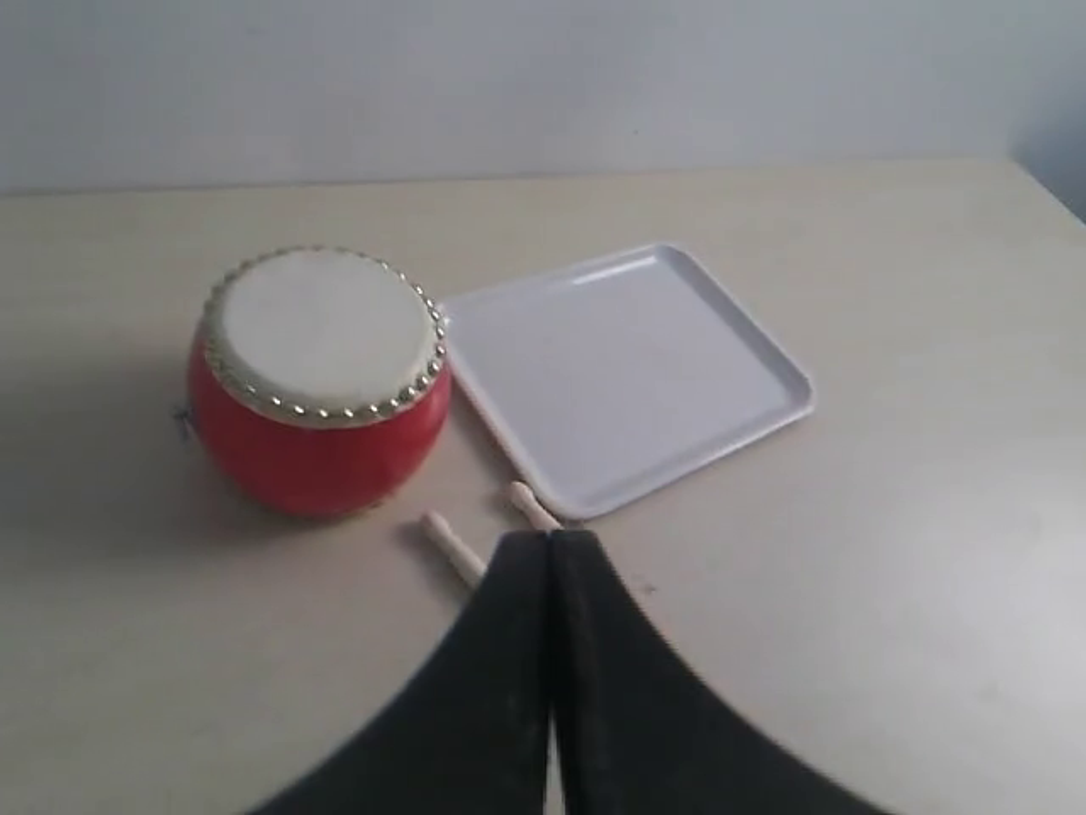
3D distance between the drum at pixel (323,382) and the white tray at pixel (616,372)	10 inches.
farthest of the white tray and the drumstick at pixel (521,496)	The white tray.
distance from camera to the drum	16 inches.
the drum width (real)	5 inches.
